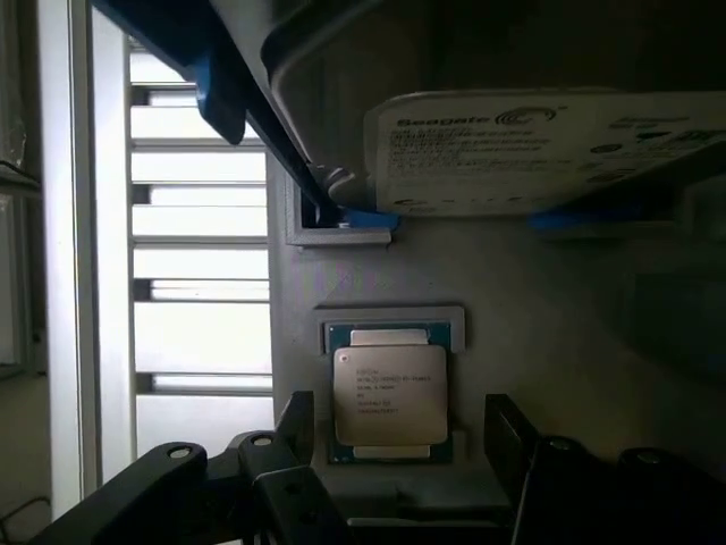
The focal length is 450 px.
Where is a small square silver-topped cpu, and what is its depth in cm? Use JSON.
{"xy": [389, 388], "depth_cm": 16.5}
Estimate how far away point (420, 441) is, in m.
0.17
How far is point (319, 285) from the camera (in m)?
0.18
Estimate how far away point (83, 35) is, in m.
0.18
